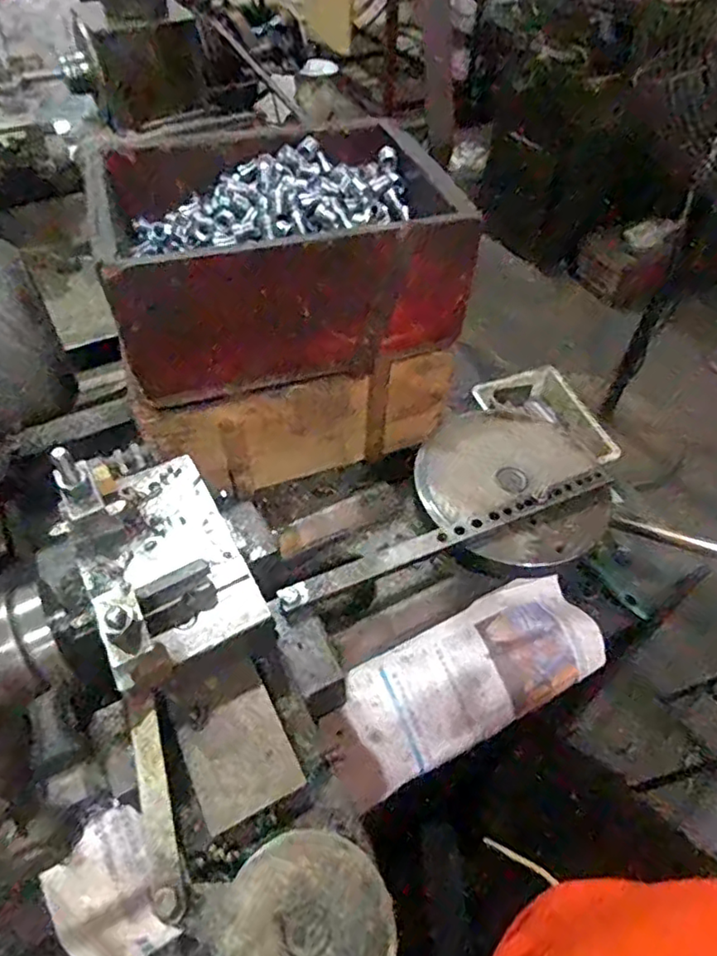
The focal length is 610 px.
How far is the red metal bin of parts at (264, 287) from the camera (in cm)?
65.3
